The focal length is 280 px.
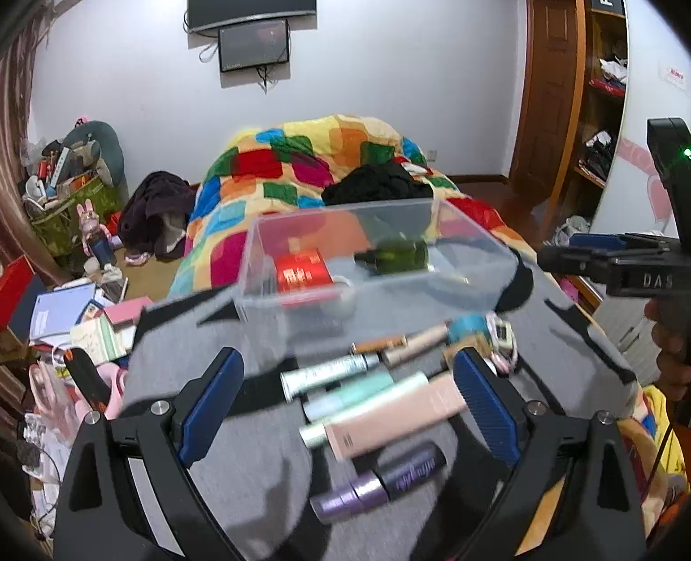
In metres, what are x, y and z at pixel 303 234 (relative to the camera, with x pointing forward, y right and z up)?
(0.339, -0.053, 0.058)

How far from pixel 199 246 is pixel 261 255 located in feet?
1.090

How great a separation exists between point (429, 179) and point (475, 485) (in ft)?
2.843

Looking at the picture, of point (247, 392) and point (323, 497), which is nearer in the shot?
point (323, 497)

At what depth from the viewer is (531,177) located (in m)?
1.808

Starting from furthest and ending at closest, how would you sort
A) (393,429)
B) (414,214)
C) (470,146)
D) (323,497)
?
(470,146) → (414,214) → (393,429) → (323,497)

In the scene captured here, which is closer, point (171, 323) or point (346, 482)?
point (346, 482)

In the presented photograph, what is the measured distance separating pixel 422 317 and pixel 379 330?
0.136 ft

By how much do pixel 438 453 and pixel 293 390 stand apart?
0.120 meters

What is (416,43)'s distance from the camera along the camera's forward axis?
1.267 m

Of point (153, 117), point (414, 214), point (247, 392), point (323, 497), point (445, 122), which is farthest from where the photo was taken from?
point (445, 122)

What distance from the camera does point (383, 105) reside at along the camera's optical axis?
1.556 meters

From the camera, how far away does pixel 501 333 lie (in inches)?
9.06

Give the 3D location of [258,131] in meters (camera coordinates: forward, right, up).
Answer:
(1.458, -0.542, 0.916)

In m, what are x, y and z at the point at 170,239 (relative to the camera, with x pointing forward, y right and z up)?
(0.802, -0.600, 0.137)

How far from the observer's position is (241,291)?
7.93 inches

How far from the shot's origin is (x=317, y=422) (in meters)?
0.177

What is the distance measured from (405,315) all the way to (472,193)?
2.113m

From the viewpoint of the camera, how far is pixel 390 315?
236 millimetres

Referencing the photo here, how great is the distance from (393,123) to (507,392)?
196.5 cm

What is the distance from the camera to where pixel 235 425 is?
0.184m

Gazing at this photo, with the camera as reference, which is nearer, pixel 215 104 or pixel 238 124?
pixel 215 104

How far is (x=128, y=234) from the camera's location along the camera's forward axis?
2.318 feet
